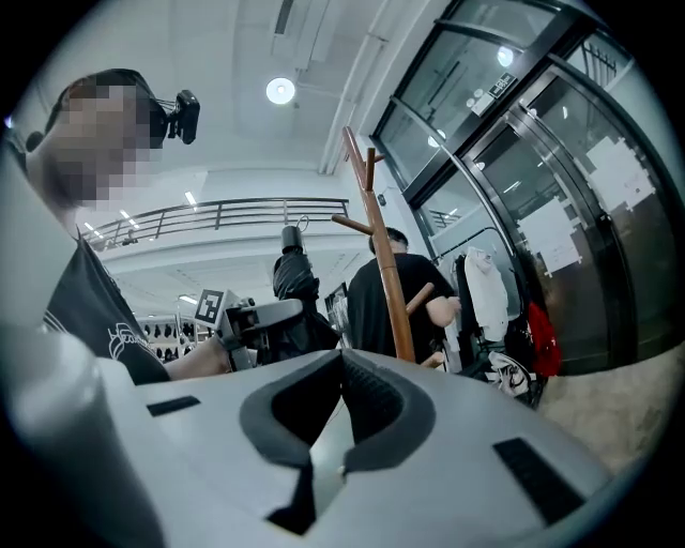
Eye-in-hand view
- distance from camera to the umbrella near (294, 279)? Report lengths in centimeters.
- 23.7 centimeters
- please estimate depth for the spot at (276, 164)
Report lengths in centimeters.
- 313.1 centimeters
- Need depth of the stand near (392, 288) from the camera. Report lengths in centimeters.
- 28.1 centimeters
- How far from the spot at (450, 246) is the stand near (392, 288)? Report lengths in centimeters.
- 190.1 centimeters
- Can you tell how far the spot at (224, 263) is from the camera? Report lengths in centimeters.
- 220.6 centimeters
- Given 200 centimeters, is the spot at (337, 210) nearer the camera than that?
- No
